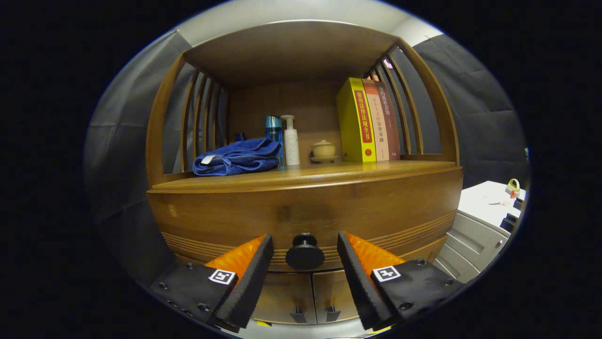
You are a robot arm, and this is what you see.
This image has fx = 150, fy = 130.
- Which of the two, the point at <404, 263> or the drawer near <301, 212>, is further from the camera?
- the drawer near <301, 212>
- In terms of distance to the camera, which is greater: the point at <193, 194> or the point at <265, 115>?
- the point at <265, 115>
- the point at <246, 111> vs the point at <236, 148>, which is further away
- the point at <246, 111>
- In this picture, how far from the camera is the point at <326, 242>?
- 16.9 centimeters
